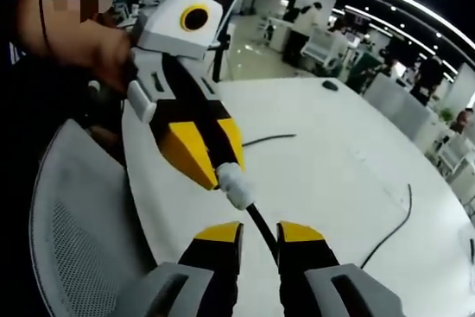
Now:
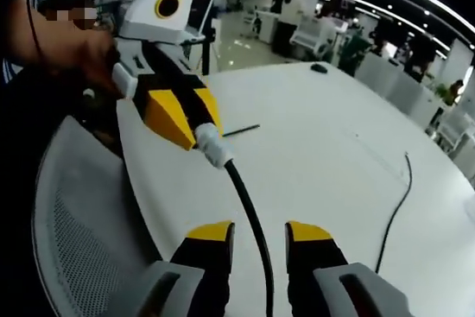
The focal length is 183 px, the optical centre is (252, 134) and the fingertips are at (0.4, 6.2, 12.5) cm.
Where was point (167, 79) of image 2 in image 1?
[188, 105]
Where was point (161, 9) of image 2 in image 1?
[187, 21]
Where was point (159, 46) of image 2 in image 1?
[181, 60]
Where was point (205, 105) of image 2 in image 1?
[229, 141]
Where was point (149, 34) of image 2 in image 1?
[172, 47]
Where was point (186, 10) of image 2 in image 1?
[214, 25]
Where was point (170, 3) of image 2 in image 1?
[198, 15]
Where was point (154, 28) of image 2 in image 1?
[177, 41]
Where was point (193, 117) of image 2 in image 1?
[216, 153]
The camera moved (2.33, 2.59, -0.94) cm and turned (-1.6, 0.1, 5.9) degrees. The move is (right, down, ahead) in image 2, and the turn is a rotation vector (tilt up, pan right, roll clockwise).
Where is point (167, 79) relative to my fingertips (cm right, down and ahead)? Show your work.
Same point in image 1: (188, 105)
Lens distortion: too large to triangulate
Depth ~ 15.3 cm
Right of the camera ~ -8.0 cm
Down from the camera ~ -5.2 cm
Offset = (right, down, depth) - fingertips = (-8.0, -5.2, 15.3) - (0.4, 6.2, 12.5) = (-8.4, -11.4, 2.8) cm
If I closed now, would that point be between the fingertips? no
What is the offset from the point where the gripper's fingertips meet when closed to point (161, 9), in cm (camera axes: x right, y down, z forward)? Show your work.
Same point in image 1: (187, 21)
Lens distortion: too large to triangulate
Depth ~ 13.7 cm
Right of the camera ~ -9.4 cm
Down from the camera ~ -12.8 cm
Offset = (right, down, depth) - fingertips = (-9.4, -12.8, 13.7) - (0.4, 6.2, 12.5) = (-9.8, -19.0, 1.2) cm
If I closed now, would that point be between the fingertips? no
